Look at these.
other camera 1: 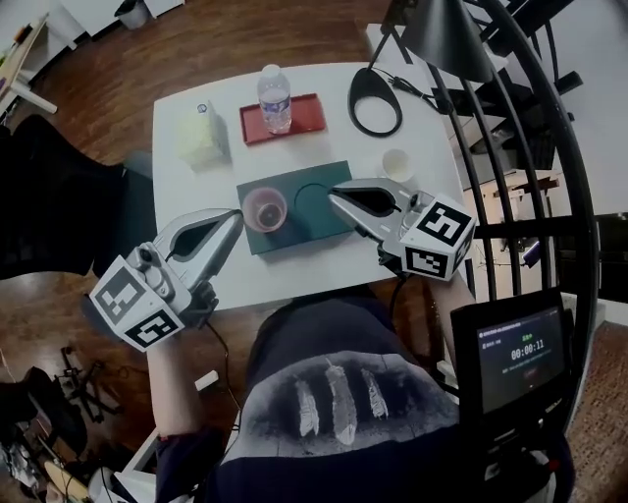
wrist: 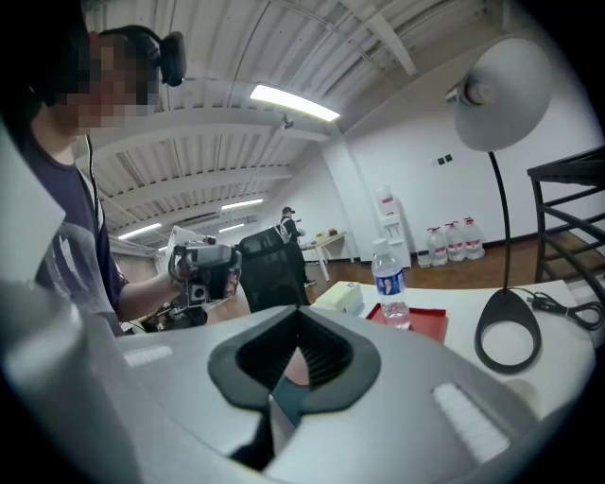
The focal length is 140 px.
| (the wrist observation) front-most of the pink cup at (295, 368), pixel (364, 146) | pink cup at (295, 368) |
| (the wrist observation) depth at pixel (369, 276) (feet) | 7.2 |
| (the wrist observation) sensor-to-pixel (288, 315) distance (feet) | 0.3 |
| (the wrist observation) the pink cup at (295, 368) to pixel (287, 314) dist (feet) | 0.5 |
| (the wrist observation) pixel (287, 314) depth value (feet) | 0.3 |
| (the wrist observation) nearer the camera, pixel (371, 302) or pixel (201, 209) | pixel (371, 302) |
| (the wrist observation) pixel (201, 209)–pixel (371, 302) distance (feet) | 15.4 |
